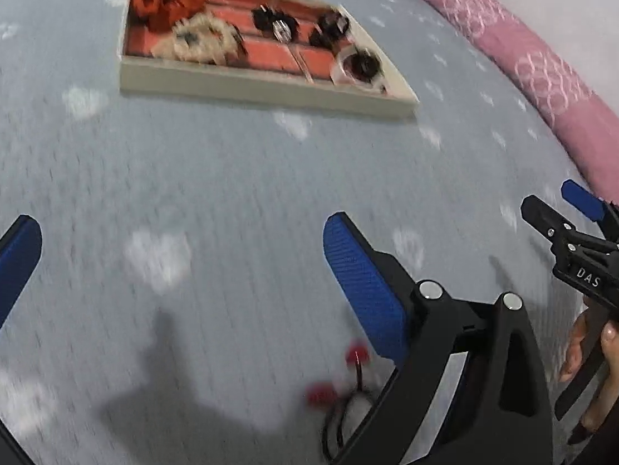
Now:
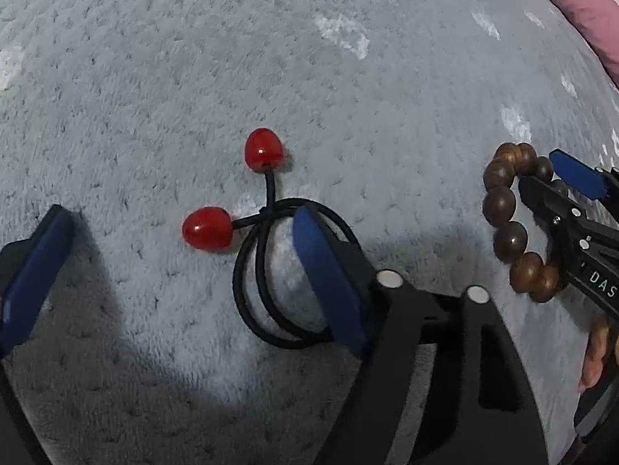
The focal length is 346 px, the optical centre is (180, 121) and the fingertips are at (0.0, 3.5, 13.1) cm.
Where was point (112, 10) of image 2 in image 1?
[258, 213]
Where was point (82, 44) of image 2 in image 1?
[239, 248]
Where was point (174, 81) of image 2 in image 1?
[305, 289]
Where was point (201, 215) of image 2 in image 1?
[316, 386]
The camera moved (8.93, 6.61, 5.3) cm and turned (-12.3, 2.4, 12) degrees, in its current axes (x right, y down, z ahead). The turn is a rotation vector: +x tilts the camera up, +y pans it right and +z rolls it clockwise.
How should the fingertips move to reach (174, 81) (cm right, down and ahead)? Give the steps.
Same point in image 1: (305, 289)
Lens distortion: too large to triangulate
Depth by eye ≈ 15.5 cm
Right of the camera = (x - centre x) * depth / focal length = (174 - 180) * 15.5 / 346 = -0.3 cm
Down from the camera = (y - centre y) * depth / focal length = (81 - 121) * 15.5 / 346 = -1.8 cm
From the fingertips = (right, down, depth) - fingertips = (-0.3, -1.8, 15.5) - (0.0, 3.5, 13.1) = (-0.3, -5.3, 2.4) cm
Between the fingers? no
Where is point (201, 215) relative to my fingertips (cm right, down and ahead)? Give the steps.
Same point in image 1: (316, 386)
Lens distortion: too large to triangulate
Depth by eye ≈ 10.6 cm
Right of the camera = (x - centre x) * depth / focal length = (201 - 180) * 10.6 / 346 = 0.6 cm
Down from the camera = (y - centre y) * depth / focal length = (215 - 121) * 10.6 / 346 = 2.9 cm
From the fingertips = (right, down, depth) - fingertips = (0.6, 2.9, 10.6) - (0.0, 3.5, 13.1) = (0.6, -0.6, -2.5) cm
Between the fingers? maybe
